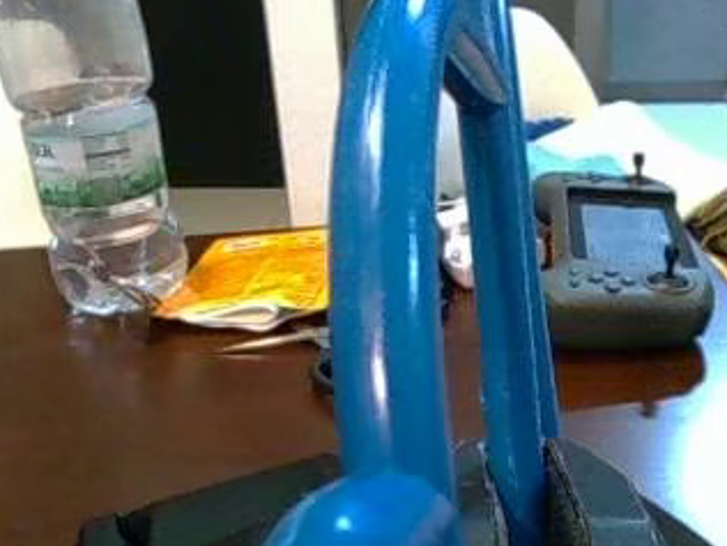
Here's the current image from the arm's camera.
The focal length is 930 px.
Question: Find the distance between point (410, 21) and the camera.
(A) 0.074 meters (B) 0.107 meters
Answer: (A) 0.074 meters

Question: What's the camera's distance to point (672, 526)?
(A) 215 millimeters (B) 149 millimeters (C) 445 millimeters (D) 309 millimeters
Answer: (D) 309 millimeters

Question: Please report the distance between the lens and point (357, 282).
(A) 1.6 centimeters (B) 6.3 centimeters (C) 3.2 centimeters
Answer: (B) 6.3 centimeters

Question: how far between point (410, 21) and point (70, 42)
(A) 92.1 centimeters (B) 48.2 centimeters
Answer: (B) 48.2 centimeters

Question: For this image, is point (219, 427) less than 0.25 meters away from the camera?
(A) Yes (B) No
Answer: (B) No

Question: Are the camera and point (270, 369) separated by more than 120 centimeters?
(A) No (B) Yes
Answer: (A) No

